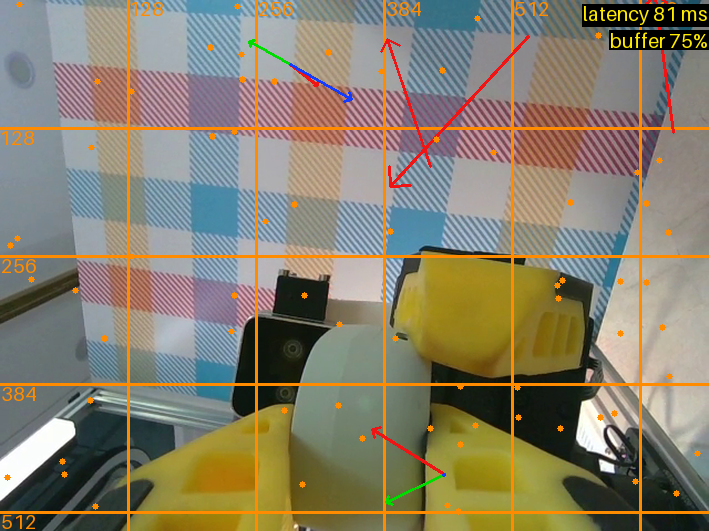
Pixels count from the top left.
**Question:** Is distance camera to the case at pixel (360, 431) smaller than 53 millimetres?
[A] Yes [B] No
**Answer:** [B]

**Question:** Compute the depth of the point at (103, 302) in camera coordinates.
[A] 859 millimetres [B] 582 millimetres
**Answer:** [A]

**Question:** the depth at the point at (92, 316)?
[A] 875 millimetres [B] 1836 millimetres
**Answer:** [A]

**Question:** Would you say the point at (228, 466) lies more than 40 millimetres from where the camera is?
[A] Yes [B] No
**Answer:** [A]

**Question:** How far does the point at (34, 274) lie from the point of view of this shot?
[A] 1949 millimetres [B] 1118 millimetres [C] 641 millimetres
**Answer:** [A]

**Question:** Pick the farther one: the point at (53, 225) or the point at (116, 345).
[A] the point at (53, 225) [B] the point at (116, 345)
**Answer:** [A]

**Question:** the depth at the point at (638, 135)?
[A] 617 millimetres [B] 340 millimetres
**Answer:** [A]

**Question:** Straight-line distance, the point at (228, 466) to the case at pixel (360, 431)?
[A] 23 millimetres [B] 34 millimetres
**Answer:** [A]

